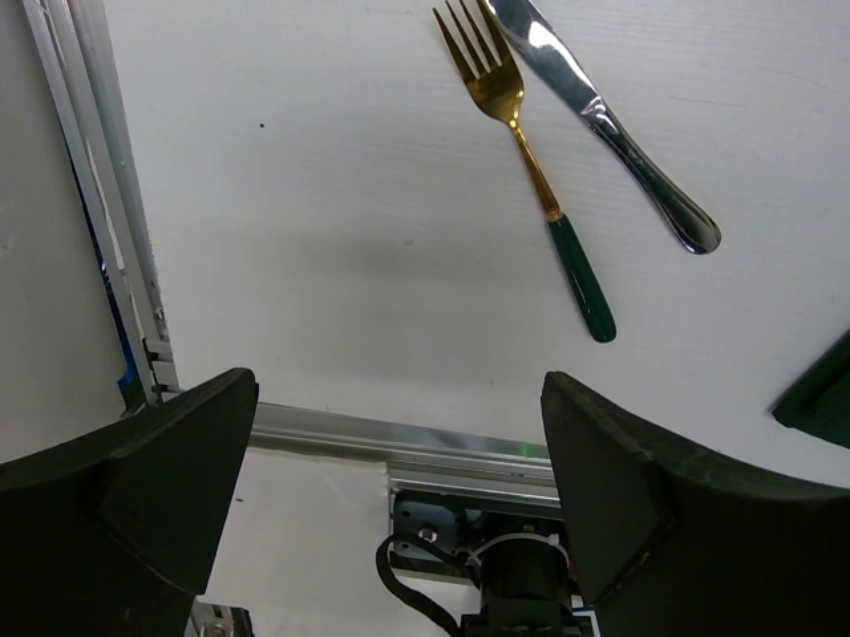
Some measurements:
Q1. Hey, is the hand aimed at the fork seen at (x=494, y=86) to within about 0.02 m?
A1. No

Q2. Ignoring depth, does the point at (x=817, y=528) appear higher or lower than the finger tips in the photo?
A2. Lower

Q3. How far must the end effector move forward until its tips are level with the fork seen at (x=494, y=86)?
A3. Approx. 15.3 cm

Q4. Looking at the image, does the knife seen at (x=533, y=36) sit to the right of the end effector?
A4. Yes

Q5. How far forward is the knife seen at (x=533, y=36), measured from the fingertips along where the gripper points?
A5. Approx. 16.0 cm

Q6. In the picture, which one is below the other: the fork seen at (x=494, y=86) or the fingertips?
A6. The fingertips

